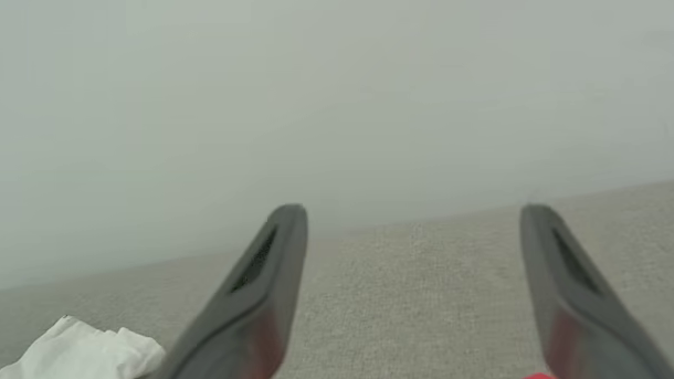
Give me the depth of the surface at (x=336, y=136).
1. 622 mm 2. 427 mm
1.

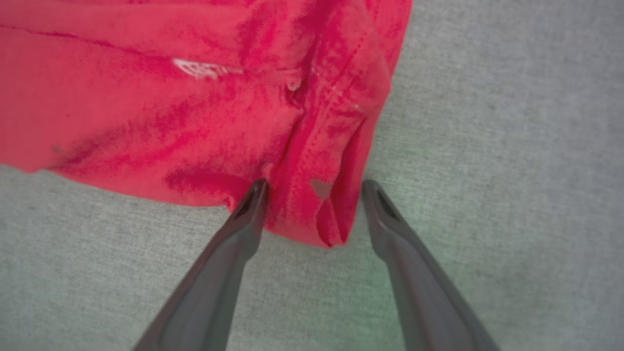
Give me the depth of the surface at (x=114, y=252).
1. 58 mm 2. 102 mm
2.

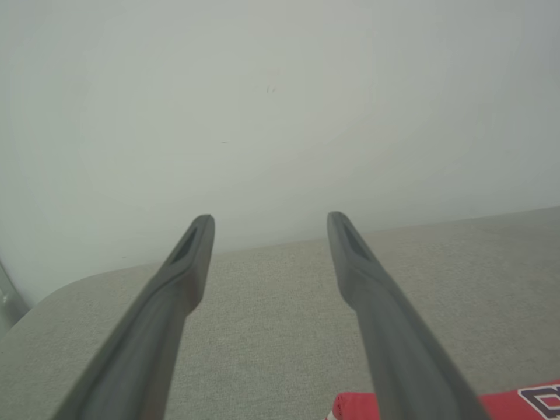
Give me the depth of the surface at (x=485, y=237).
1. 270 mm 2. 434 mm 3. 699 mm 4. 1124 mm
2.

